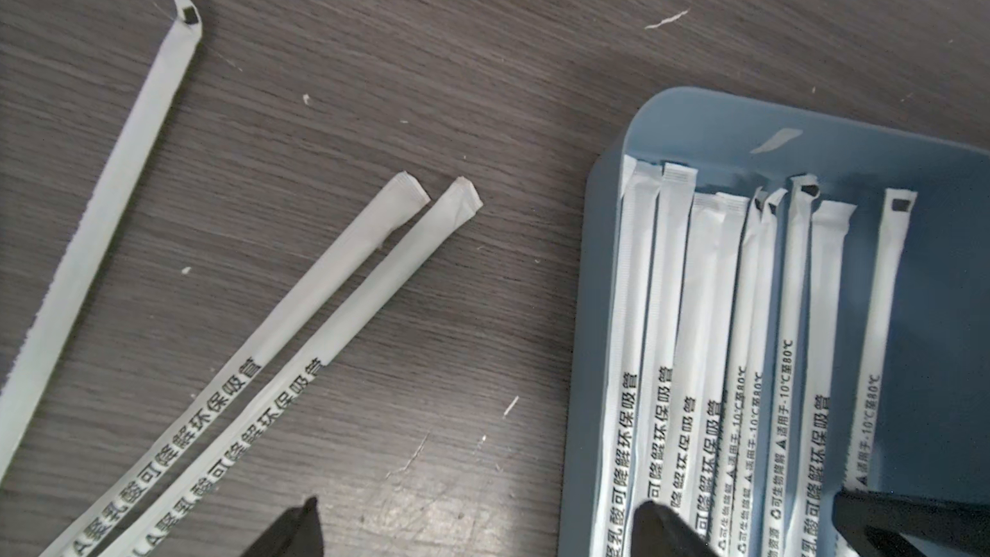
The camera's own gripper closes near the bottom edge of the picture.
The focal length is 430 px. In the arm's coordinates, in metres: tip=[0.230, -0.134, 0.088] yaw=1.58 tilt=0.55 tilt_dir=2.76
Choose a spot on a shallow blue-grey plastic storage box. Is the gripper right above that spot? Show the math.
Shallow blue-grey plastic storage box: at (942, 428)
Where the gripper would land: (420, 435)
Error right in the picture ≈ 0.226 m
Error up in the picture ≈ -0.004 m
Picture right, in the arm's axes = (cos(yaw), sin(yaw)) = (cos(1.58), sin(1.58)) = (-0.009, 1.000)
Picture up, in the arm's axes = (-sin(yaw), cos(yaw)) = (-1.000, -0.009)
Move = error right × picture right + error up × picture up = 0.226 × (-0.009, 1.000) + (-0.004) × (-1.000, -0.009) = (0.002, 0.226) m
Goal = tip + move = (0.230, -0.134) + (0.002, 0.226) = (0.232, 0.092) m
Length of the move = √(0.002² + 0.226²) = 0.226 m
Lined up (within 0.02 m)? 0.226 ≥ 0.02, so no
